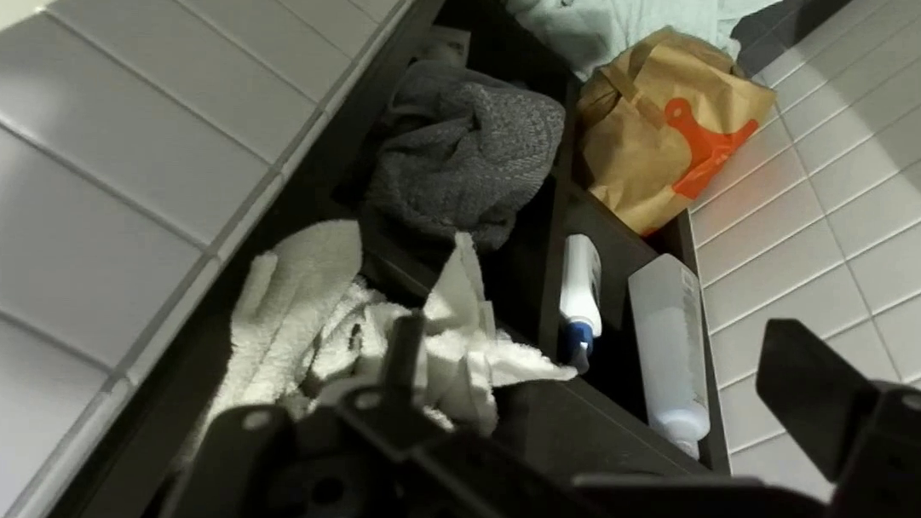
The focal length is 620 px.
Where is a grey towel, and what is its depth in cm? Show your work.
Location: (474, 152)
Endpoints: (429, 250), (490, 76)
Size in the image = √((490 − 429)² + (250 − 76)²) = 184 px
Real size ≈ 16.9 cm
Depth = focal length × real size ÷ size in the image = 620 × 16.9 ÷ 184 = 56.9 cm
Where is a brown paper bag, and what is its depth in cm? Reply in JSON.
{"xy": [640, 140], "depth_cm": 68.0}
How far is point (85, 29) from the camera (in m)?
0.297
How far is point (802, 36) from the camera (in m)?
0.829
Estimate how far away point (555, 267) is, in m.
0.513
